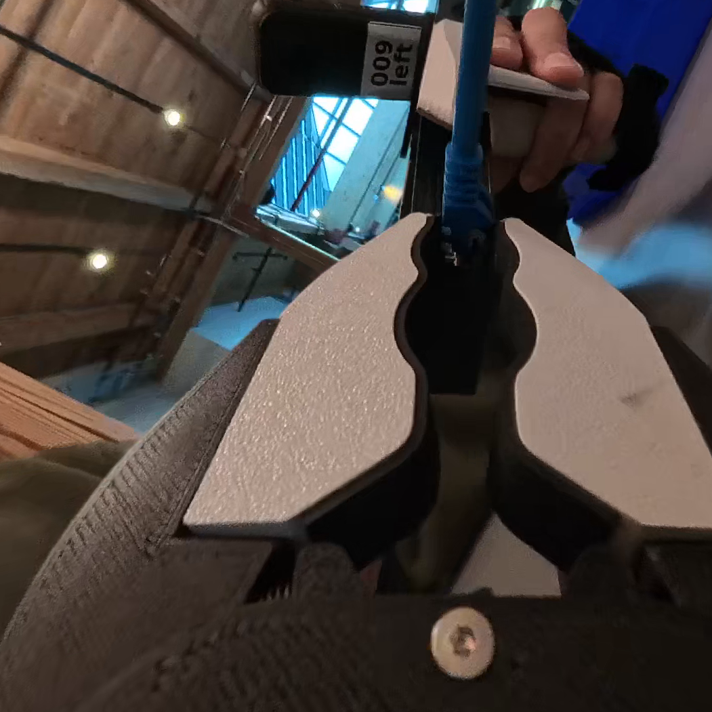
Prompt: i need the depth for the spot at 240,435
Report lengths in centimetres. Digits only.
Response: 8.2

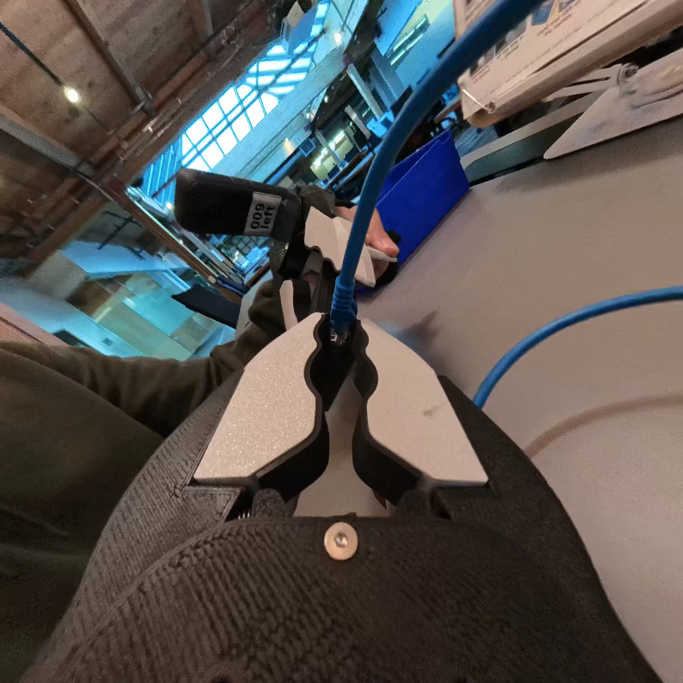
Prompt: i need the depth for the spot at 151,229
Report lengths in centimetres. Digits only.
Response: 463.9

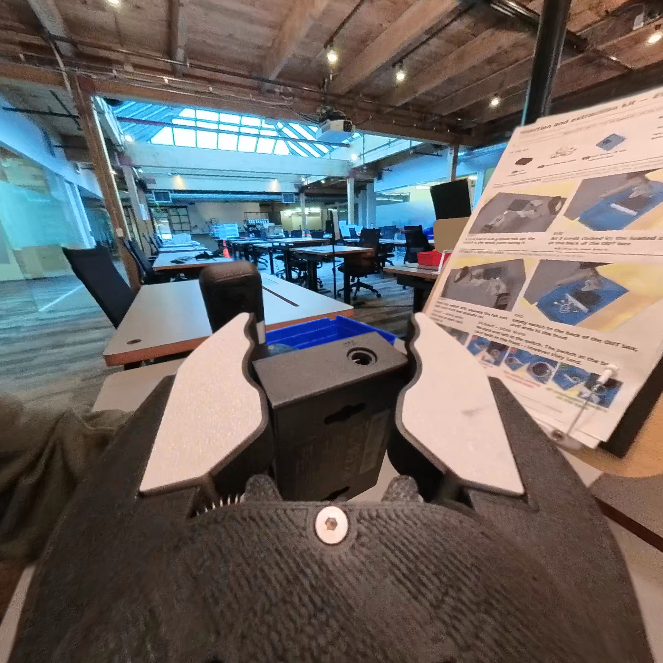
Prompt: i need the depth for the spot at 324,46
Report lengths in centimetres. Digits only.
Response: 393.3

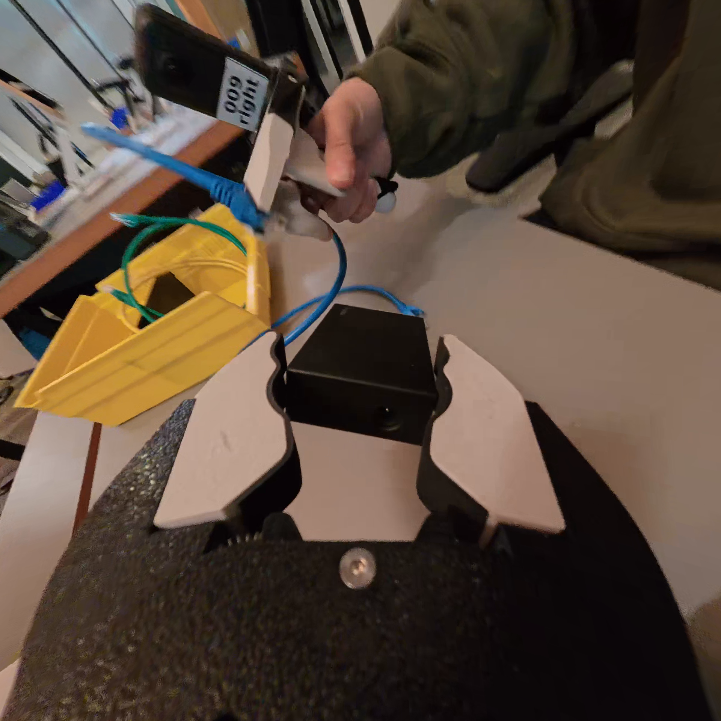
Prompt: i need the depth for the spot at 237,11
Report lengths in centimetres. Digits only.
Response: 392.8

